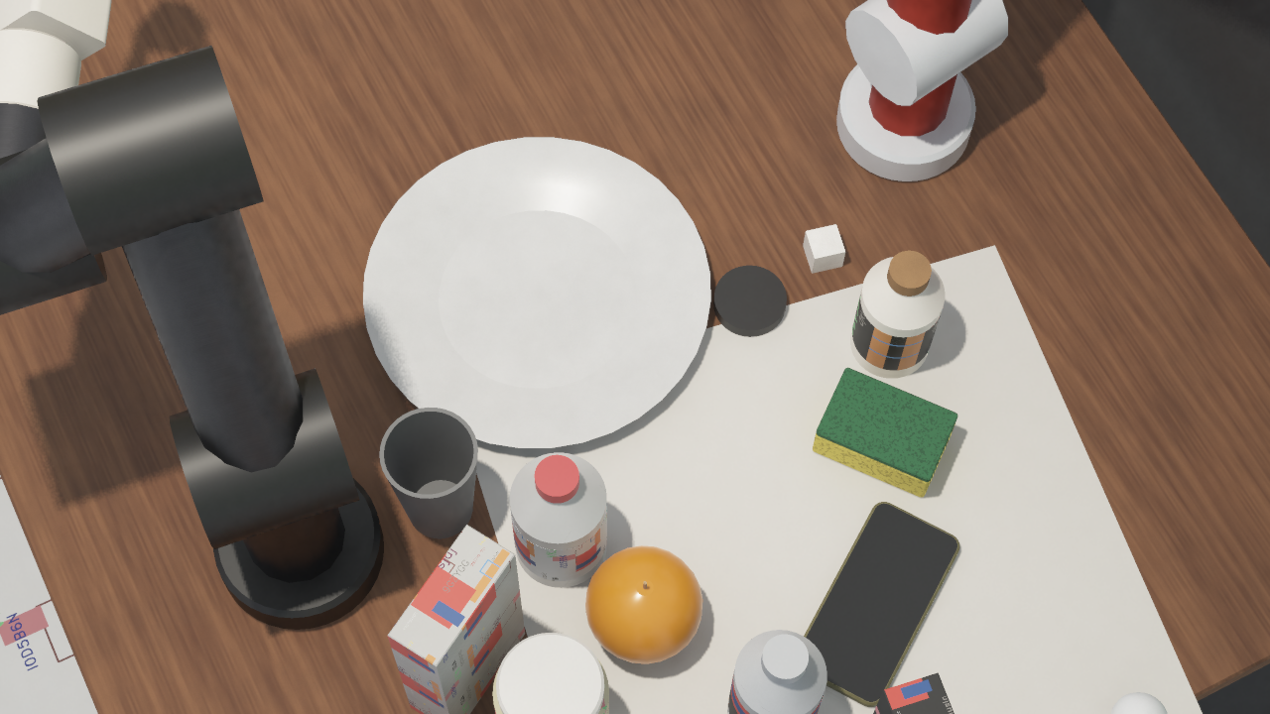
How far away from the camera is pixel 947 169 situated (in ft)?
5.47

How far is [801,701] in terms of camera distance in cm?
138.5

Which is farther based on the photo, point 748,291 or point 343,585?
point 748,291

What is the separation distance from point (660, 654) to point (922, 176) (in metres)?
0.45

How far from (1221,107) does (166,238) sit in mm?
910

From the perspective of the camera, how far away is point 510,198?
1649 mm

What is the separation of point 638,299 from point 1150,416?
39.5 centimetres

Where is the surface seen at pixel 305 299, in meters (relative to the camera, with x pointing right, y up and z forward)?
(-0.253, 0.044, 1.619)

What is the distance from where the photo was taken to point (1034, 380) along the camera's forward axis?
159.7cm

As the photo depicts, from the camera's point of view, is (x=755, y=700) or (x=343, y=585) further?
(x=343, y=585)

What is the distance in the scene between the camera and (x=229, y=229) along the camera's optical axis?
1195mm

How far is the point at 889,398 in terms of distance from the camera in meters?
1.55

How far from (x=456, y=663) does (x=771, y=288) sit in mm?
414

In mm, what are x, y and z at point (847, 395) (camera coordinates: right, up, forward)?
(156, -28, 1548)

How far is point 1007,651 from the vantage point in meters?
1.51

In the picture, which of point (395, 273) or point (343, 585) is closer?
point (343, 585)

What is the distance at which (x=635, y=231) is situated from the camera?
64.41 inches
